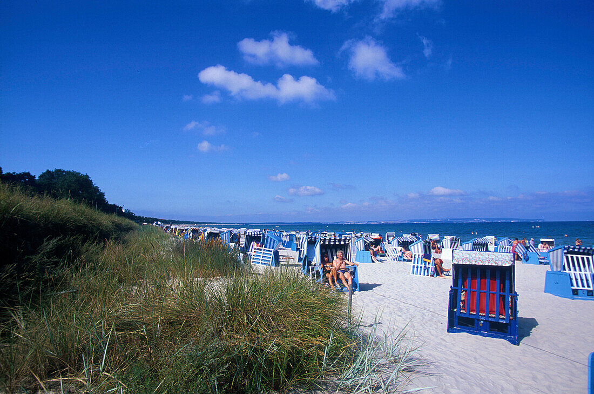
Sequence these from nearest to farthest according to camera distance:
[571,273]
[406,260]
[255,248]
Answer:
[571,273] → [255,248] → [406,260]

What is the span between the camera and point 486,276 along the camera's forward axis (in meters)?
5.26

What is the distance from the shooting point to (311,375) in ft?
9.91

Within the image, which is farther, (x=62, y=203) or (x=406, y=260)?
(x=406, y=260)

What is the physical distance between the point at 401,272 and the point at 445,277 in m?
1.63

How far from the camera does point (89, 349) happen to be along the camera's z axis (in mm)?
2727

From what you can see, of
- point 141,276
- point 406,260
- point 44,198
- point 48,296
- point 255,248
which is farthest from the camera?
point 406,260

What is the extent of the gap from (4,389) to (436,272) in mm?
11860

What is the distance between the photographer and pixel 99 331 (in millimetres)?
2926

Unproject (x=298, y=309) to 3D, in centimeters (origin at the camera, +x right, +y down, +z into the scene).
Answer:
(1, 124, 342)

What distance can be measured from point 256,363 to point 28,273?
330 cm

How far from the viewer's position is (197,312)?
3094 mm

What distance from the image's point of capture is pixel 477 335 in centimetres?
522

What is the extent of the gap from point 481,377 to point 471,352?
0.88 meters

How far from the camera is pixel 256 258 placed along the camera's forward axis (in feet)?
35.4

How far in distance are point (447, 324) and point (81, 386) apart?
532 cm

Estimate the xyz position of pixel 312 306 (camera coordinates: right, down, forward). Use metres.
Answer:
(0.18, 1.27, 3.60)

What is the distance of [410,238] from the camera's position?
21.3 metres

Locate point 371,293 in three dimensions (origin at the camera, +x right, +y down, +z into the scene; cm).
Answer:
(193, 248, 803)

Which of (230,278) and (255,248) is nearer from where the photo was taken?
(230,278)

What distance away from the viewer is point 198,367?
2.61 m

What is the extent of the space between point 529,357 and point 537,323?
2038 mm

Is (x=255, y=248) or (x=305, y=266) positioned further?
(x=255, y=248)
